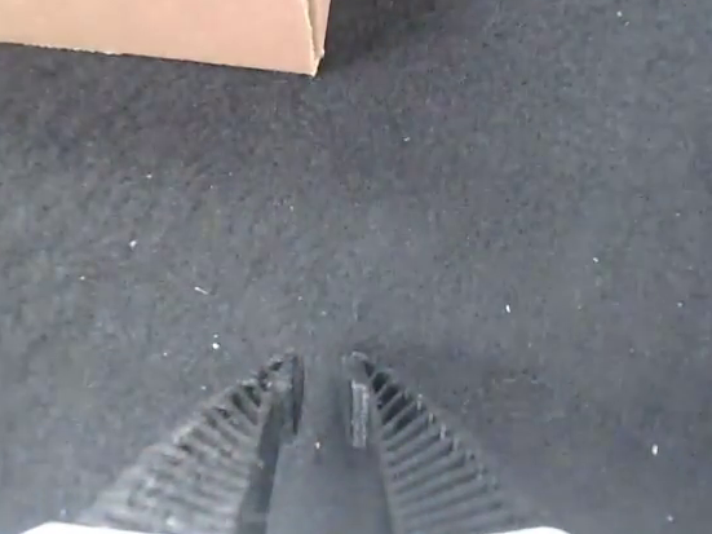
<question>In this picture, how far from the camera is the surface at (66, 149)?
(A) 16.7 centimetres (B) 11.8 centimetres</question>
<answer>A</answer>
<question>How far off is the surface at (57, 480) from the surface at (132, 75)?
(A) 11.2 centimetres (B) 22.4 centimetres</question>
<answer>A</answer>
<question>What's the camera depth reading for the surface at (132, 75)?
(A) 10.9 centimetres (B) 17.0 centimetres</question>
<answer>B</answer>
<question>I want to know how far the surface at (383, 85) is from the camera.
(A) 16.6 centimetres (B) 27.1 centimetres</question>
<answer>A</answer>
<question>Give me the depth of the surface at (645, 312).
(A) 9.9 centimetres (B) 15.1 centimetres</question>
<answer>B</answer>
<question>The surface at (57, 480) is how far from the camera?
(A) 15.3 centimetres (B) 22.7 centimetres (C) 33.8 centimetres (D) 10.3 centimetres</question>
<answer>A</answer>
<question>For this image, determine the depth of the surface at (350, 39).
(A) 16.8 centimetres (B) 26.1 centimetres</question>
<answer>A</answer>
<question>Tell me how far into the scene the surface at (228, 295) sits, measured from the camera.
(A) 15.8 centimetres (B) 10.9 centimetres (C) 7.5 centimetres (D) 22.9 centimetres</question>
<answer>A</answer>
